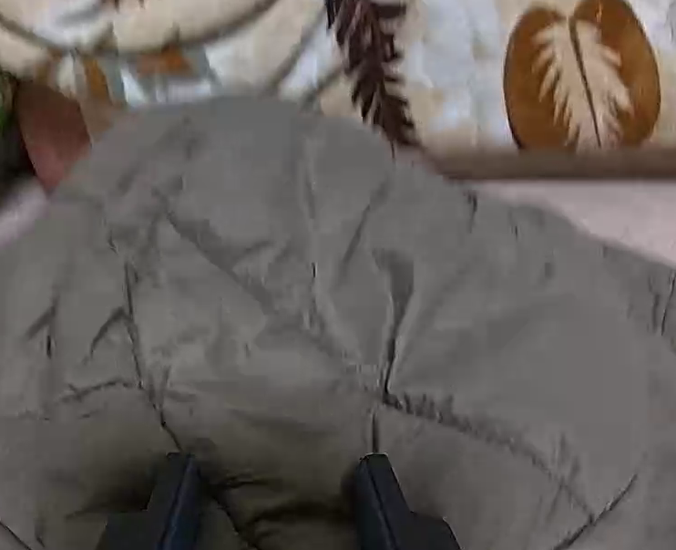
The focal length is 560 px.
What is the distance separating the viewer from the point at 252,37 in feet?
1.147

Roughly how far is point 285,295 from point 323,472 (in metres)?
0.053

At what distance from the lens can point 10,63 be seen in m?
0.334

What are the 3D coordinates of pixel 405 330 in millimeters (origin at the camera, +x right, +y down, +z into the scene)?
(19, 15, 152)

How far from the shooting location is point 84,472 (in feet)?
0.438

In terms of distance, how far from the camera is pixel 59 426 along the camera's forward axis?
0.469 ft

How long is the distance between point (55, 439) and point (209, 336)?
0.055 m

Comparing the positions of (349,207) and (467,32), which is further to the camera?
(467,32)

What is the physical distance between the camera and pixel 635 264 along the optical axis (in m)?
0.256

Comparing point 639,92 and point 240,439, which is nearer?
point 240,439

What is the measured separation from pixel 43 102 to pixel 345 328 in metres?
0.390

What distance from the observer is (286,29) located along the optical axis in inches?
13.72

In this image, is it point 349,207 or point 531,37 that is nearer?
point 349,207

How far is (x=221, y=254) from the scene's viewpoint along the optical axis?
0.551ft

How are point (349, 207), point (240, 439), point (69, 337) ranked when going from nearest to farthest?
point (240, 439) → point (69, 337) → point (349, 207)

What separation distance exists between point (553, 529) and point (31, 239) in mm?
196

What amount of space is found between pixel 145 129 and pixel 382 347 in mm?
131

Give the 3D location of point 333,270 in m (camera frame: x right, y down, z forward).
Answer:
(-0.001, -0.001, 0.164)

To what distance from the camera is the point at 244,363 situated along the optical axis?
14.6cm

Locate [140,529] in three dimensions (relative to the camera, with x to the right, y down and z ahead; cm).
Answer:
(-3.3, 4.4, 8.5)

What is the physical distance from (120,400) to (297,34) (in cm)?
28.6

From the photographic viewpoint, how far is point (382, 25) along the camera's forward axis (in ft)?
1.136

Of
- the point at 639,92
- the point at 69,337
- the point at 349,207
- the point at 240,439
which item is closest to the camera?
the point at 240,439
